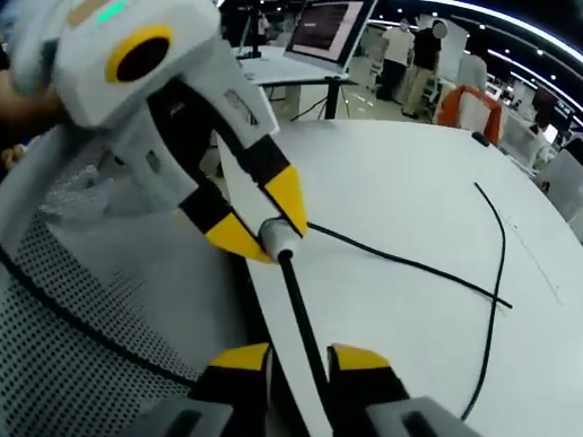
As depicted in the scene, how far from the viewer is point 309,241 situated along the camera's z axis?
0.319 meters

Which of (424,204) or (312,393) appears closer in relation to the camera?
(312,393)

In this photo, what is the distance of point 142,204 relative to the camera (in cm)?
35.5

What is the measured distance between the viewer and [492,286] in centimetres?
27.3

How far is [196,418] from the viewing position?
0.046 metres

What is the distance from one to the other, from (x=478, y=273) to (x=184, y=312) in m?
0.429

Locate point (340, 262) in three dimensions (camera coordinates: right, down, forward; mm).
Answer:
(63, 56, 297)

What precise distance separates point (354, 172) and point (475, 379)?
0.411 metres

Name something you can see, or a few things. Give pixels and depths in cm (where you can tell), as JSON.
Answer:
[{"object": "cable", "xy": [417, 265]}, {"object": "gland", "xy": [276, 236], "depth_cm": 13.7}]

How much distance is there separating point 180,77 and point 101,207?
398mm

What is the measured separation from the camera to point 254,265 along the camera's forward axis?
0.939 feet

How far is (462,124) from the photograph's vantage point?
172.7cm

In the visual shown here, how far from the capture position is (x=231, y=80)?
0.107 metres

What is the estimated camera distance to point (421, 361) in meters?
0.202

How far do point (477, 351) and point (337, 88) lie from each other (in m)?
0.756

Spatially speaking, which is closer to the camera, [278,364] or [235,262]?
[278,364]

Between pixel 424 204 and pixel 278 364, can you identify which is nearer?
pixel 278 364

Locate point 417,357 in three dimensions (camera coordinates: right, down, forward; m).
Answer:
(0.142, 0.154, 0.207)
